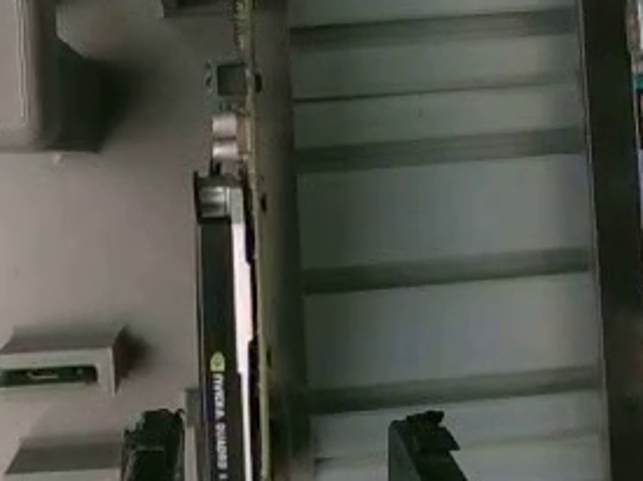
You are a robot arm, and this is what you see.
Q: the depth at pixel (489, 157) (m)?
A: 0.305 m
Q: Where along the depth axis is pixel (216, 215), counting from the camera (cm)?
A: 22.0 cm
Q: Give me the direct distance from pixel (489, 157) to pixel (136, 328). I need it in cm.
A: 12.7 cm
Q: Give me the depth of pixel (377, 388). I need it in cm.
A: 31.0 cm
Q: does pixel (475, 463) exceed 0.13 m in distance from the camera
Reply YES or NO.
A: YES
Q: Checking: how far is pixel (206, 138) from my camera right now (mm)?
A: 292 mm
